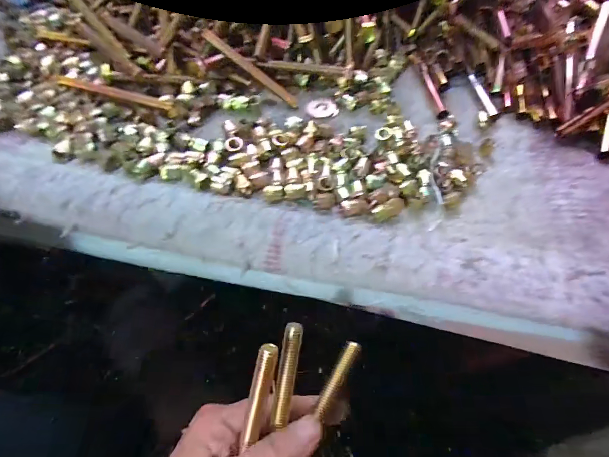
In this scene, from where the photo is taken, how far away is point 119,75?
0.29m

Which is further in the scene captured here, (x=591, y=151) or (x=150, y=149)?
(x=591, y=151)

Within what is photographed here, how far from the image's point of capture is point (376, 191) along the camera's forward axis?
0.876ft

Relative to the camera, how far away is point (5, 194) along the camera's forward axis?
0.24 metres

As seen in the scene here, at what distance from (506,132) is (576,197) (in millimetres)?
80

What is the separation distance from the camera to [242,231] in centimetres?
24.8

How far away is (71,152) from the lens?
10.43 inches

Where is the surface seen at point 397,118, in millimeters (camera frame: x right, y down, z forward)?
(80, -94, 310)

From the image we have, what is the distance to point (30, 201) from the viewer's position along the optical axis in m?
0.24

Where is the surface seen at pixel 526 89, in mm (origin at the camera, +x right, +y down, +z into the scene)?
(206, -129, 336)

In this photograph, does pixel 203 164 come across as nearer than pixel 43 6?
Yes

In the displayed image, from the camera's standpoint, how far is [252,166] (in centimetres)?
27.1

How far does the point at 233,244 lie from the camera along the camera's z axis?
0.24 m

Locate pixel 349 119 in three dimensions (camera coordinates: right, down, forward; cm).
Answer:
(3.9, -9.5, 31.3)

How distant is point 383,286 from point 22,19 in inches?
16.37

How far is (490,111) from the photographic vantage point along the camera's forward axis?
322 millimetres

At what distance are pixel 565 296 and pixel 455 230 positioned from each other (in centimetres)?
7.7

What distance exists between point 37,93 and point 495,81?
1.300ft

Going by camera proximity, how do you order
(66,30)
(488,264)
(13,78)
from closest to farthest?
1. (488,264)
2. (13,78)
3. (66,30)

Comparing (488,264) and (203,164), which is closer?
(488,264)

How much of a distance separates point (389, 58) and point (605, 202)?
22.2 centimetres

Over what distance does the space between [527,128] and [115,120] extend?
350 millimetres

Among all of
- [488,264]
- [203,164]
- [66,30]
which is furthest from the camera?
[66,30]
